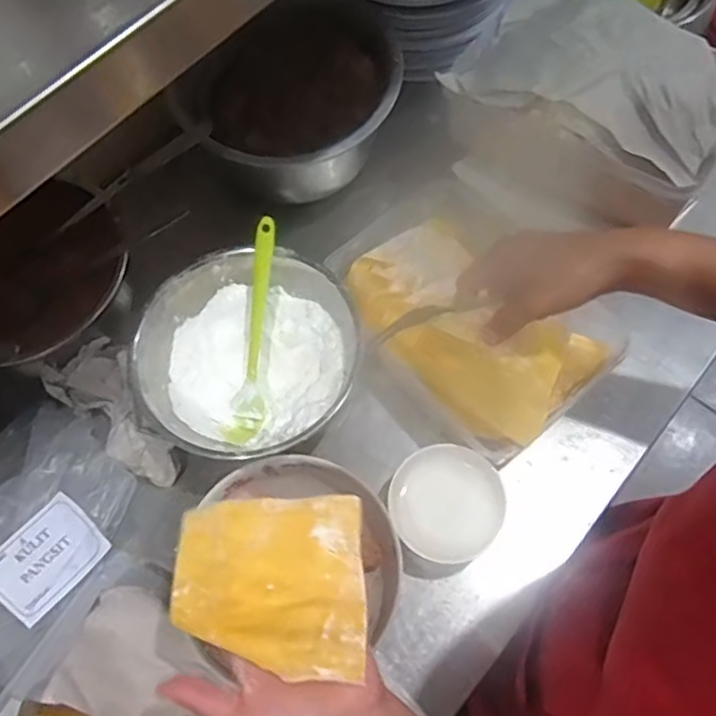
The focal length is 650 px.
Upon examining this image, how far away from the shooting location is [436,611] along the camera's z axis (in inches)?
20.36

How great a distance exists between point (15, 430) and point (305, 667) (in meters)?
0.367

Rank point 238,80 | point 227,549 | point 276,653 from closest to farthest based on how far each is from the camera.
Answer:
point 276,653, point 227,549, point 238,80

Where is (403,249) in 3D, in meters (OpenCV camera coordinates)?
(0.043, -0.103, 0.617)

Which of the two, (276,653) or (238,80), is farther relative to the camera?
(238,80)

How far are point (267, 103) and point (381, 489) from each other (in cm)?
36.9

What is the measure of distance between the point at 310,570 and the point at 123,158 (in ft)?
1.355

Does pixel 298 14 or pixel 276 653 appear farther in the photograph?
pixel 298 14

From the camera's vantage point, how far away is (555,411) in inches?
20.22

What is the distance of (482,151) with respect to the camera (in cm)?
59.8

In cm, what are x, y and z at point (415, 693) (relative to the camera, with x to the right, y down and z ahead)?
(4.4, 25.7, 50.0)

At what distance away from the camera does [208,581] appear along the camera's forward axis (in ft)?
1.347

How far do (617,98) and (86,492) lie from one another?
1.766ft

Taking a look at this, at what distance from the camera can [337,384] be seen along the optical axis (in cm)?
56.2

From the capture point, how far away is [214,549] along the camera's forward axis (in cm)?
42.2

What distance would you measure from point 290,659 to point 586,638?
17.5 centimetres

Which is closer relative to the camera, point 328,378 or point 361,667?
point 361,667

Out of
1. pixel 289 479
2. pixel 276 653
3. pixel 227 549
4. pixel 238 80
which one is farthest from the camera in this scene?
pixel 238 80

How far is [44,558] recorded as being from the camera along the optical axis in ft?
1.699

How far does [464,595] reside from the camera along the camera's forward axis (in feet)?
1.711

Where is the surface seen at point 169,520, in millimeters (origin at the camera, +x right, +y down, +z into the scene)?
(-165, 142, 570)

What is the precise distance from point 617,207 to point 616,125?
7.3 cm

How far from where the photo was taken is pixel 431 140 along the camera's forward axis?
25.95 inches
